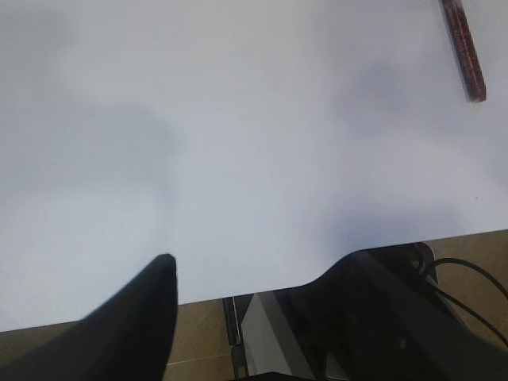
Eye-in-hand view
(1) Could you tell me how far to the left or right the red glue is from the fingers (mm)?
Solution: Right by 188 mm
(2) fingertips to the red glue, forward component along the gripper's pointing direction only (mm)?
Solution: Roughly 279 mm
